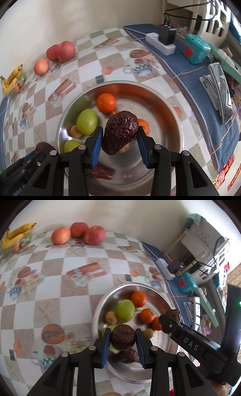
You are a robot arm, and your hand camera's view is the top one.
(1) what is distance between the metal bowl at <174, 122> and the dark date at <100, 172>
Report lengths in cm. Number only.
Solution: 15.2
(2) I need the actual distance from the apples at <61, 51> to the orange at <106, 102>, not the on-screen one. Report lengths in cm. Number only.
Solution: 26.2
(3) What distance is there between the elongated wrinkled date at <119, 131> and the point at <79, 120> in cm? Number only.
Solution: 9.8
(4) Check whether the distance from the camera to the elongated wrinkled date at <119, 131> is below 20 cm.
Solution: yes
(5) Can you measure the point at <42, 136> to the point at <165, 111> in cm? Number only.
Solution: 29.7
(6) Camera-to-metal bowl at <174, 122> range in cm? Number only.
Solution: 14.5
